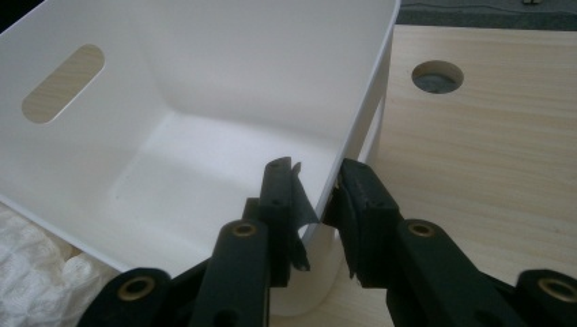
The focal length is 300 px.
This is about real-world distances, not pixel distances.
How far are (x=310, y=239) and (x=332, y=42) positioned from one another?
0.585 feet

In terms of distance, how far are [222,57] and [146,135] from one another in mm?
119

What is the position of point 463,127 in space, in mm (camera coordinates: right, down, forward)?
(159, -33, 267)

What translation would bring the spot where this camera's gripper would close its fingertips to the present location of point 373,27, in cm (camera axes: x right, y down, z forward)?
(4.9, -9.8, 8.7)

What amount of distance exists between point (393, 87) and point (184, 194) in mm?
234

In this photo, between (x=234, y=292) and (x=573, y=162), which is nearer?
(x=234, y=292)

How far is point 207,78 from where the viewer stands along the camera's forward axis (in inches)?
11.45

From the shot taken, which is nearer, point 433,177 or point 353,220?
point 353,220

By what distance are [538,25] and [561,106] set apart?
1.23 m

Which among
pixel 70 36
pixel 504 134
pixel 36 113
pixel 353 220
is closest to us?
pixel 353 220

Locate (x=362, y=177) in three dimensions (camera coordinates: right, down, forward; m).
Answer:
(0.022, 0.004, 0.087)

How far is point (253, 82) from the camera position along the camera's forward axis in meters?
0.28

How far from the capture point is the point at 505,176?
0.24 meters

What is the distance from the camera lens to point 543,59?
29.0cm

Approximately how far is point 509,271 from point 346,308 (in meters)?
0.12

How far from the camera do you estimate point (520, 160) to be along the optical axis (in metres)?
0.24

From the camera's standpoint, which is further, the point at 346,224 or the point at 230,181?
the point at 230,181

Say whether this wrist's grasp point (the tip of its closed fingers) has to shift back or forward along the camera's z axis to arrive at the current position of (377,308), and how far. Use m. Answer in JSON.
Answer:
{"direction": "forward", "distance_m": 0.091}

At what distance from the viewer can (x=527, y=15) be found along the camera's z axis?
117.1cm

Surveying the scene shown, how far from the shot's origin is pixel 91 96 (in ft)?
0.85

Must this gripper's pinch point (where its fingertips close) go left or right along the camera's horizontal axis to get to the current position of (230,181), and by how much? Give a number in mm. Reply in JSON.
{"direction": "left", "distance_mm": 62}

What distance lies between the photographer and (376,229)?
0.07 metres

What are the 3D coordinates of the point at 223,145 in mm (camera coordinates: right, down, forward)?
(-64, -18, 297)

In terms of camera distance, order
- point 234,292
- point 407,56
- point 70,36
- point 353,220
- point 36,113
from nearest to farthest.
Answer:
point 234,292, point 353,220, point 70,36, point 407,56, point 36,113

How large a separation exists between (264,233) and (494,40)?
36.6 centimetres

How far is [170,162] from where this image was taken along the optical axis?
296 mm

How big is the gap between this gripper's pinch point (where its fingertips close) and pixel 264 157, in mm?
174
